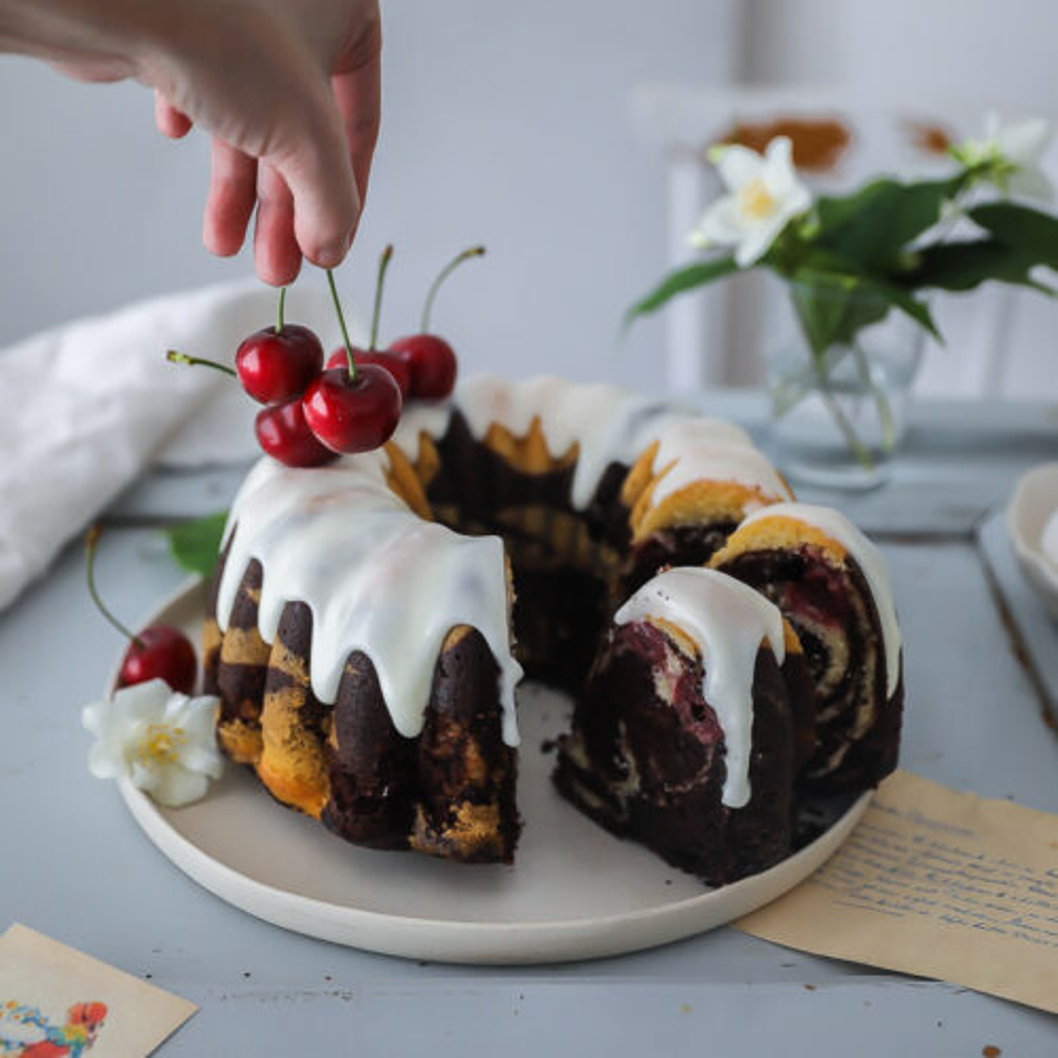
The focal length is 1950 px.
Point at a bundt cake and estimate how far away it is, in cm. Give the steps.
Location: (496, 599)
Edge pixels: (210, 606), (883, 650)
Apparent size = sqrt((883 - 210)^2 + (650 - 606)^2) = 674 px
True size ≈ 21.1 cm
Depth = focal length * true size / apparent size = 1950 * 21.1 / 674 = 61.0 cm
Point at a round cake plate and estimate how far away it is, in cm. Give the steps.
Location: (441, 896)
Edge pixels: (136, 819), (796, 883)
Apparent size = sqrt((796 - 136)^2 + (883 - 819)^2) = 663 px
True size ≈ 20.2 cm
Depth = focal length * true size / apparent size = 1950 * 20.2 / 663 = 59.4 cm
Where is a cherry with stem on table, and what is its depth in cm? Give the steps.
Location: (149, 642)
Edge pixels: (85, 538), (185, 692)
Apparent size = sqrt((185 - 85)^2 + (692 - 538)^2) = 184 px
True size ≈ 6.3 cm
Depth = focal length * true size / apparent size = 1950 * 6.3 / 184 = 66.8 cm
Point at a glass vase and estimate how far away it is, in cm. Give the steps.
Location: (838, 394)
Edge pixels: (836, 487), (841, 295)
Apparent size = sqrt((841 - 836)^2 + (487 - 295)^2) = 192 px
True size ≈ 8.6 cm
Depth = focal length * true size / apparent size = 1950 * 8.6 / 192 = 87.3 cm
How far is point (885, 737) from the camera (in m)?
0.62
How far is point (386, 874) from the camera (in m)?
0.60
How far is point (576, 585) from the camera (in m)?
0.72
